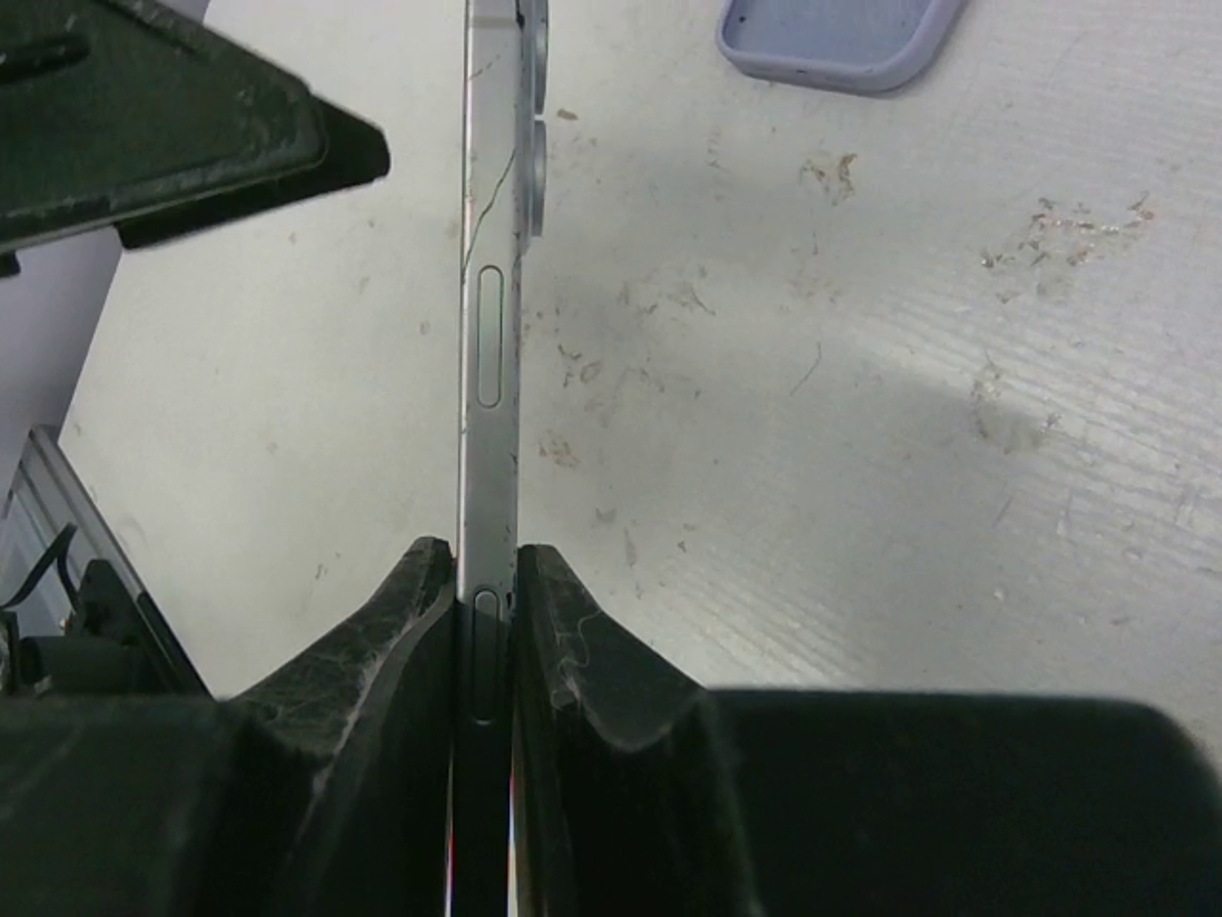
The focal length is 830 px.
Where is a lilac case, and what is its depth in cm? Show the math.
Position in the image: (852, 46)
Opposite edges: (720, 46), (938, 46)
Size in pixels = 938 - 720 = 218 px
Real size ≈ 7.3 cm
Depth = focal length * real size / size in pixels = 830 * 7.3 / 218 = 27.8 cm
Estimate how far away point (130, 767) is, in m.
0.031
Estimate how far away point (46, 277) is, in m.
0.654
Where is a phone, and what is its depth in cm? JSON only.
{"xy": [520, 134], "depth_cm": 10.5}
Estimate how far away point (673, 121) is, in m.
0.306
